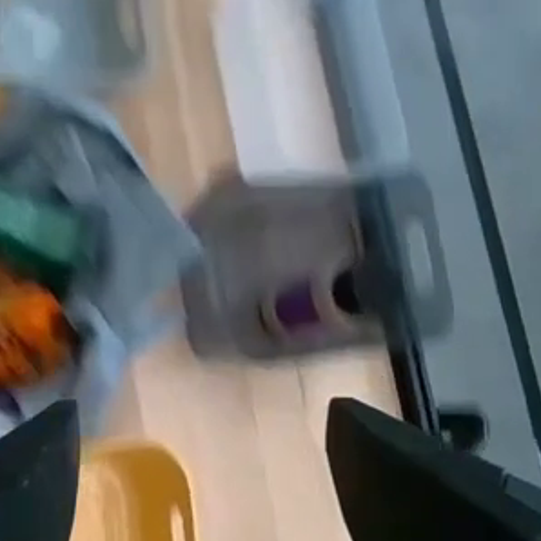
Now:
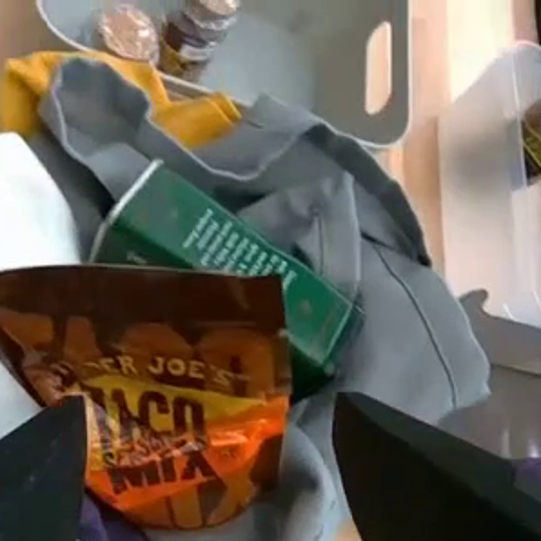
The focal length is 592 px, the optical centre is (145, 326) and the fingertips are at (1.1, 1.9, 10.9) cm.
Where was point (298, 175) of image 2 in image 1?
[43, 135]
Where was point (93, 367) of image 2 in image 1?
out of view
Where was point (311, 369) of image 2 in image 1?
[60, 266]
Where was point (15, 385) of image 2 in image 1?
out of view
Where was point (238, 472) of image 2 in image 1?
[43, 338]
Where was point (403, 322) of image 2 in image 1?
[130, 217]
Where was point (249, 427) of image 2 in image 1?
[36, 312]
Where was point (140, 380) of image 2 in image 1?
out of view
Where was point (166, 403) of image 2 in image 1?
out of view
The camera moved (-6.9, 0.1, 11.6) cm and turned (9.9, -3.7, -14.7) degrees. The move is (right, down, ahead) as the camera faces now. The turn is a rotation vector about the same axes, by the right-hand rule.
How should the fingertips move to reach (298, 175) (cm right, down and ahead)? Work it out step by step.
Match in image 1: (43, 135)
Lens distortion: small
Without the rotation = (43, 135) rotated by (-9.9, 3.7, 14.7) degrees = (122, 229)
Disparity in x = 122 − 298 = -176 px
Pixels from centre = 122 − 145 = -23 px
Depth = (focal length × move right − pixels from centre × move ahead) ÷ disparity = (592 × (-6.9) − (-23) × 11.6) ÷ (-176) = (-4084.8 − (-266.8)) ÷ (-176) = -3818 ÷ (-176) = 21.7 cm
Right of the camera = (x − centre x) × depth ÷ focal length = (298 − 145) × 21.7 ÷ 592 = 5.6 cm
Down from the camera = (y − centre y) × depth ÷ focal length = (175 − 326) × 21.7 ÷ 592 = -5.5 cm
From the fingertips = (right, down, depth) − fingertips = (5.6, -5.5, 21.7) − (1.1, 1.9, 10.9) = (4.5, -7.4, 10.8) cm
Between the fingers? no
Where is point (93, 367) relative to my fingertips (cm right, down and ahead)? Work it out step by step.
Match in image 1: out of view, so can't triangulate
Estimated depth ≈ 14.8 cm
Right of the camera = (x − centre x) × depth ÷ focal length = (93 − 145) × 14.8 ÷ 592 = -1.3 cm
Down from the camera = (y − centre y) × depth ÷ focal length = (367 − 326) × 14.8 ÷ 592 = 1.0 cm
From the fingertips = (right, down, depth) − fingertips = (-1.3, 1.0, 14.8) − (1.1, 1.9, 10.9) = (-2.4, -0.9, 3.9) cm
Between the fingers? no
